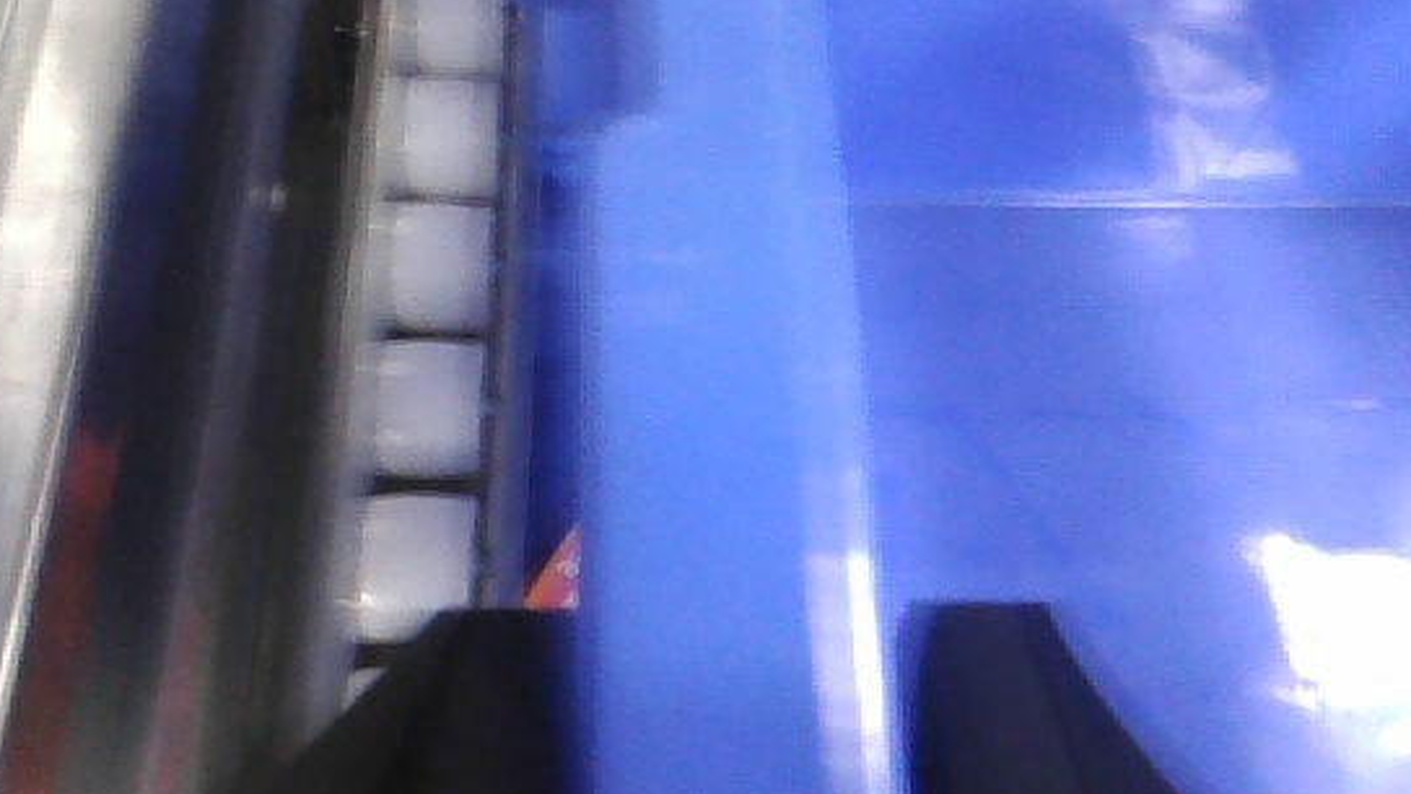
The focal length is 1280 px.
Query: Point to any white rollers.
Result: x=426, y=271
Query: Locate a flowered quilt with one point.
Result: No flowered quilt visible.
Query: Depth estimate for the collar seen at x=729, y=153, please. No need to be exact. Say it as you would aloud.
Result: Can't see any collar.
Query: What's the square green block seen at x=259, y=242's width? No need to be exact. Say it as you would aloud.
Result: Can't see any square green block.
